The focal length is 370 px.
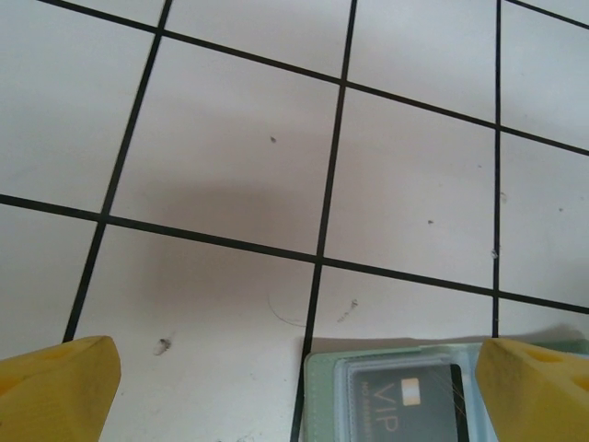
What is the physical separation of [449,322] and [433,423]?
0.048 m

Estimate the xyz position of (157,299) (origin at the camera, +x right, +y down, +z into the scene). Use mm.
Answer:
(-58, 33, 157)

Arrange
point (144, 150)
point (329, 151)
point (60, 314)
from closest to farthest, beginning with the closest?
point (60, 314) < point (144, 150) < point (329, 151)

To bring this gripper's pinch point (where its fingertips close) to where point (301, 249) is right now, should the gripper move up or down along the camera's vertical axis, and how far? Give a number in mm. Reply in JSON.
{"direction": "up", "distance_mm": 22}

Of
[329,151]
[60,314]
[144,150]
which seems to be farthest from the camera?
[329,151]

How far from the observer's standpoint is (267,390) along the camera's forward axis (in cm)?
15.9

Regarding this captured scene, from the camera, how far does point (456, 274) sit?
7.52 inches

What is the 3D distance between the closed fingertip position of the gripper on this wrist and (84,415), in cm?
5.0

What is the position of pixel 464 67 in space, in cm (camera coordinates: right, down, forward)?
(10.6, -9.6, 22.3)

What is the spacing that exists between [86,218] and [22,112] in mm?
57

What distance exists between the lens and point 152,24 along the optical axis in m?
0.185

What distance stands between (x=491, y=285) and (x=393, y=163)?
8.4 cm

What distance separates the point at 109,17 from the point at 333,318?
18.5cm

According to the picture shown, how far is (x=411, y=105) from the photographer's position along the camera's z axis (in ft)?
0.684

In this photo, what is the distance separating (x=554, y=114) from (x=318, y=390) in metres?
0.224

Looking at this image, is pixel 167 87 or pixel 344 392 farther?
pixel 167 87

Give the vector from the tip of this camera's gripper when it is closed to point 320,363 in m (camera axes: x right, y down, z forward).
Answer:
(0.011, 0.028, 0.067)

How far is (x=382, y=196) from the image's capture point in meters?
0.191

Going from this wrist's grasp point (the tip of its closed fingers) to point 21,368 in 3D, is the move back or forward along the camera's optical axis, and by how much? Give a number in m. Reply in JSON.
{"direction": "back", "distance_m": 0.021}

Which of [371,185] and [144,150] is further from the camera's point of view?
[371,185]

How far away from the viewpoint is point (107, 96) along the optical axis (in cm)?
17.1

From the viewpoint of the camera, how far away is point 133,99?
6.85 inches

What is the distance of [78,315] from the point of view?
0.149 metres

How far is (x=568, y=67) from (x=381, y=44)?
0.137 meters

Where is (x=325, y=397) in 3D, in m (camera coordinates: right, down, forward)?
(0.014, 0.076, 0.158)

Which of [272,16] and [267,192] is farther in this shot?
[272,16]

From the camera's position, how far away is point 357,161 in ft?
0.633
